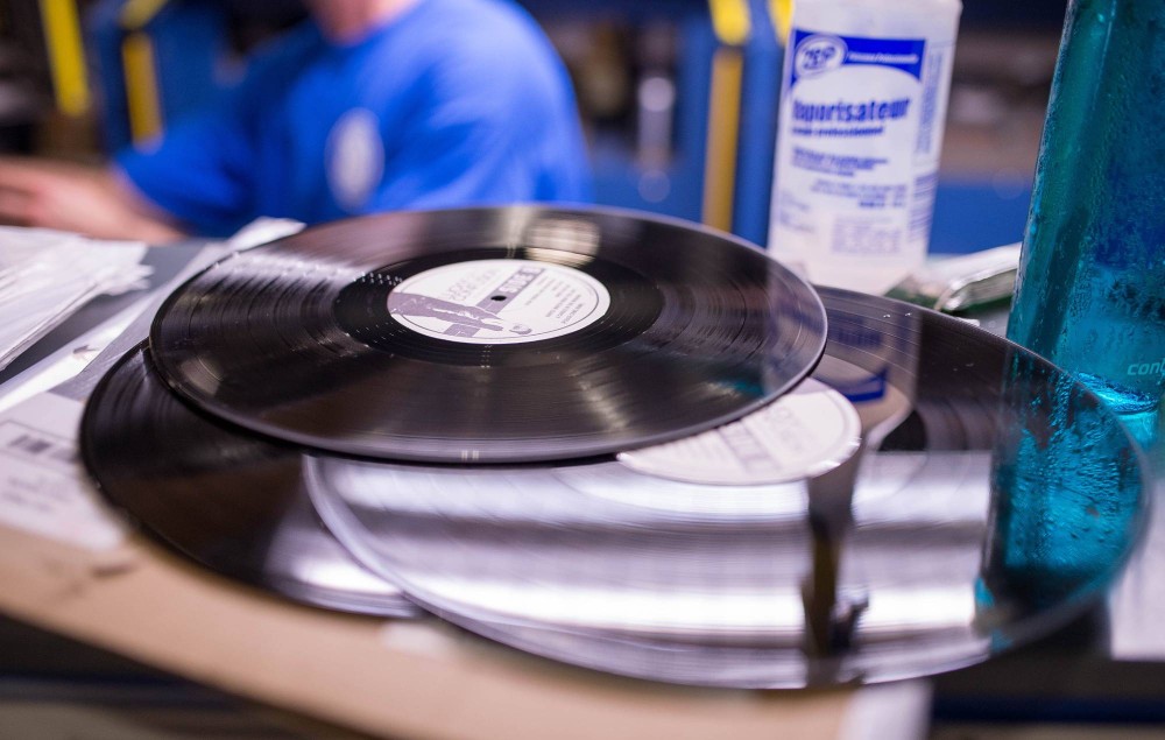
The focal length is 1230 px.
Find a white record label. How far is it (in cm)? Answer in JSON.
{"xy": [763, 444], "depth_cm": 47.0}
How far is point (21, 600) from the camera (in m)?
0.413
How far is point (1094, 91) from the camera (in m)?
0.517
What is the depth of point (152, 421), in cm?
48.0
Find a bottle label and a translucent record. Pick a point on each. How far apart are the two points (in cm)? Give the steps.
Bottle label: pixel (856, 149), depth ≈ 66.4 cm
Translucent record: pixel (802, 552), depth ≈ 41.0 cm
Difference across the image ≈ 19.5 cm
Depth difference = 66.4 - 41.0 = 25.4 cm
Total distance = sqrt(difference across the image^2 + depth difference^2) = sqrt(19.5^2 + 25.4^2) = 32.0 cm
